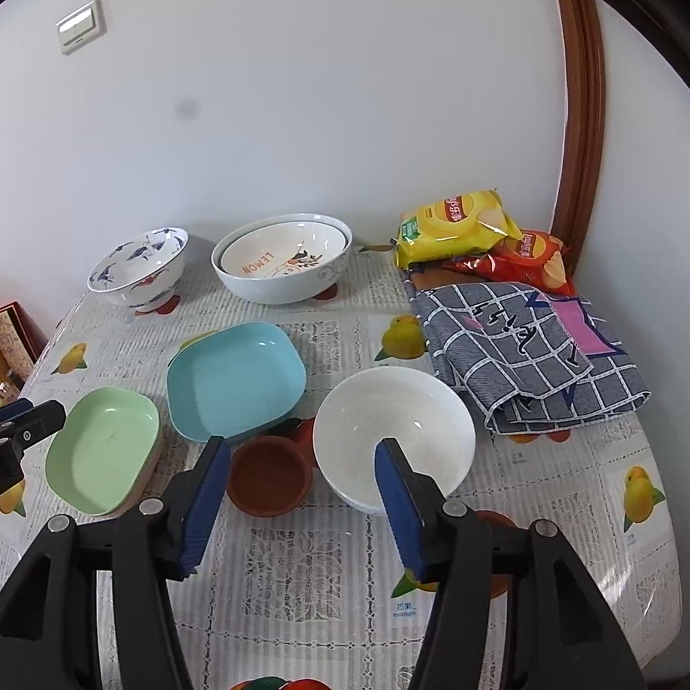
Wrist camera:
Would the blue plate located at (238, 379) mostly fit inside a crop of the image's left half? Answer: yes
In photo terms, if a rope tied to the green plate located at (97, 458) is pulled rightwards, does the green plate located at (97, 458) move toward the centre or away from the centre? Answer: toward the centre
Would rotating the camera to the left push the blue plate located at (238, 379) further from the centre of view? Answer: no
